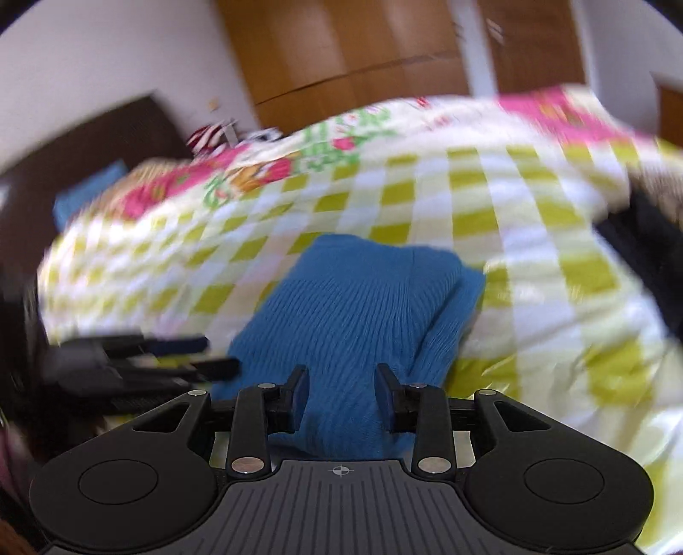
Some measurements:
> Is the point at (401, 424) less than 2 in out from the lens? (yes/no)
no
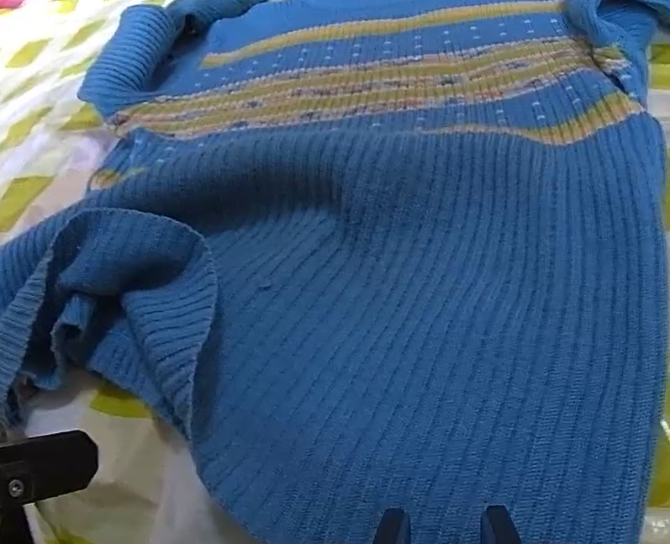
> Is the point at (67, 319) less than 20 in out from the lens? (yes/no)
yes
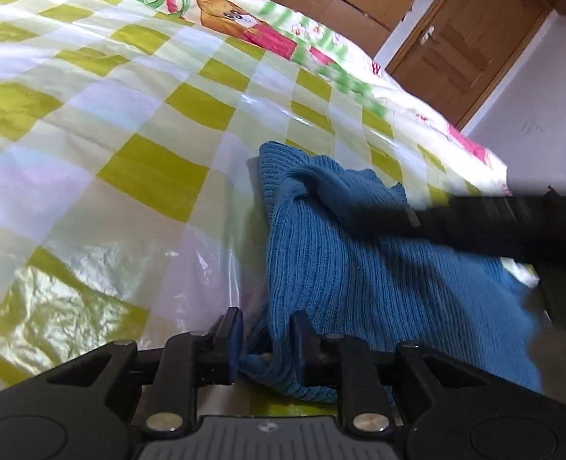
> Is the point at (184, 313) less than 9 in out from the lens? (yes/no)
yes
